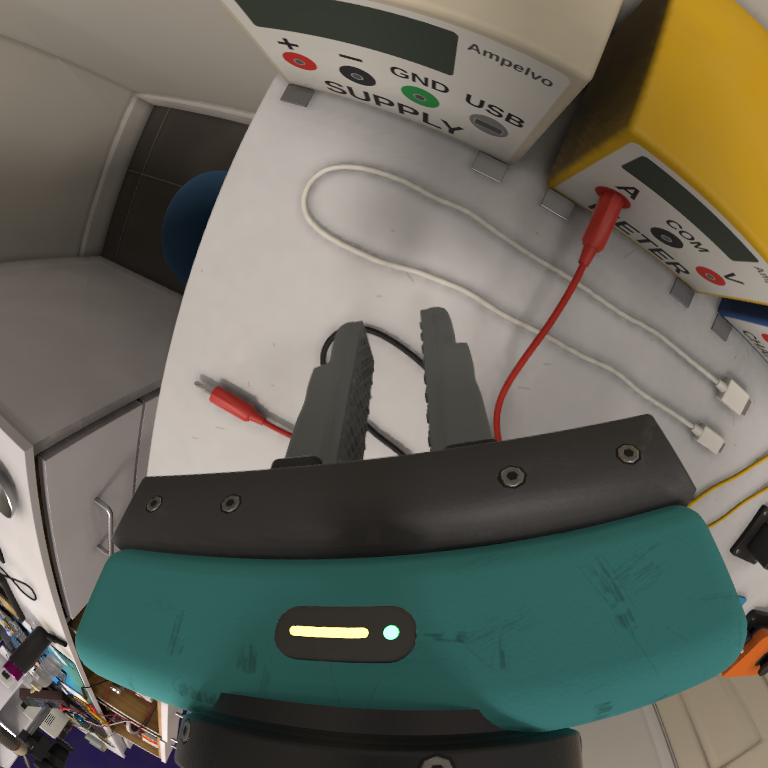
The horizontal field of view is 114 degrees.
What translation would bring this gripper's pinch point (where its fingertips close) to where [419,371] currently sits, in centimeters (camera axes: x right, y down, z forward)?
(1.5, 1.2, 6.9)

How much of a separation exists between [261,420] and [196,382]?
0.167 feet

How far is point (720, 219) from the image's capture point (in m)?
0.10

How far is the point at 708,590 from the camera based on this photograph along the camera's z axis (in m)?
0.03

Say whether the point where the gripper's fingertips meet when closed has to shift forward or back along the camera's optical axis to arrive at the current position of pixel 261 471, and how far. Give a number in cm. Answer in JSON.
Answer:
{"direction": "back", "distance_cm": 8.0}

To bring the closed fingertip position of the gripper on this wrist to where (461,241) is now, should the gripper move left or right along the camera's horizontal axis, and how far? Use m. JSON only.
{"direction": "right", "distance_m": 0.037}

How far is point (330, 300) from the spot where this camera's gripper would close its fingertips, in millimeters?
77

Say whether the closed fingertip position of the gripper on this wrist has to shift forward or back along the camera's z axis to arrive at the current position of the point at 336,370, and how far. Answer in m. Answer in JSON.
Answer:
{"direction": "back", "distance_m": 0.032}

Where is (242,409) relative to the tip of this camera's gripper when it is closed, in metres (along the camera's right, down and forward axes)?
(-0.092, 0.035, 0.076)

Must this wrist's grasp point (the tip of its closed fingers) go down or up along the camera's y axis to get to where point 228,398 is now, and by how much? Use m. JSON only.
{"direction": "down", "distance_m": 0.028}

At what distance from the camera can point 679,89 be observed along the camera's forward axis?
7.8cm

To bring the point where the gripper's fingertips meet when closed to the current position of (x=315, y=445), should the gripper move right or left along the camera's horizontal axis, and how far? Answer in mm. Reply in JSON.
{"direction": "left", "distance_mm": 22}

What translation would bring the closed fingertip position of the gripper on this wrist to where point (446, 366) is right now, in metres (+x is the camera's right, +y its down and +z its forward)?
(0.013, 0.014, -0.043)

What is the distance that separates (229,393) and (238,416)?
16mm

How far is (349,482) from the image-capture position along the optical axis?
0.214ft

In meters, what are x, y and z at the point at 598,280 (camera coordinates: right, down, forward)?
(0.124, -0.060, 0.194)

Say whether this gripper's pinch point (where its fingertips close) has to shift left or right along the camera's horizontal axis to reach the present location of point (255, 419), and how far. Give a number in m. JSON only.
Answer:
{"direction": "left", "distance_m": 0.085}

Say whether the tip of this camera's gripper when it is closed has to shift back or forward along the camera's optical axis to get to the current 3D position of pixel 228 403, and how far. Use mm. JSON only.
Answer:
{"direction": "forward", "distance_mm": 75}

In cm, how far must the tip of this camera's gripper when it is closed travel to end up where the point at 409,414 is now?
8.6
